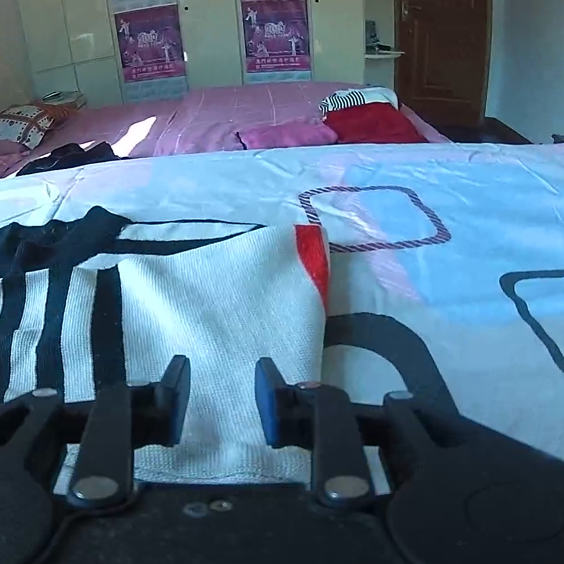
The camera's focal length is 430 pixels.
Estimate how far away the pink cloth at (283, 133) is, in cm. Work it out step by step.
Actual size: about 26.8 cm
Edges: (239, 136), (333, 130)
Size in pixels = sqrt((333 - 239)^2 + (136 - 130)^2) = 94 px
Depth = focal length * actual size / size in pixels = 430 * 26.8 / 94 = 122.6 cm
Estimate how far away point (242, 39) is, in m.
2.259
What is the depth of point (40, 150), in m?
1.590
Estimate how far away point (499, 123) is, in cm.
275.1
